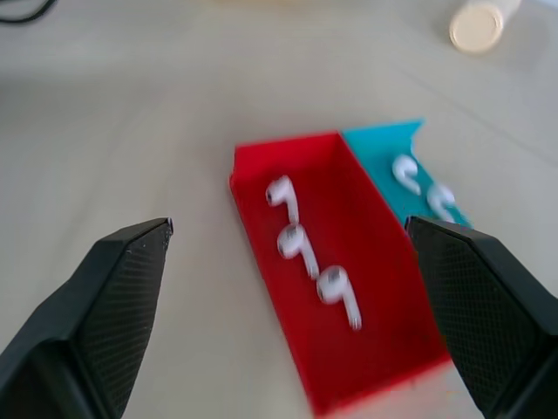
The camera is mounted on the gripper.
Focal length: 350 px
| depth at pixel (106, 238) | 77 mm |
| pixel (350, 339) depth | 183 mm |
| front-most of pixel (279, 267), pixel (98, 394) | Pixel (98, 394) |
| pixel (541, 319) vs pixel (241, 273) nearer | Pixel (541, 319) |
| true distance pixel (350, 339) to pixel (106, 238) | 147 mm |
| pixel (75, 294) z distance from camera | 61 mm |
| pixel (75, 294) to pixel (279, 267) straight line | 152 mm |
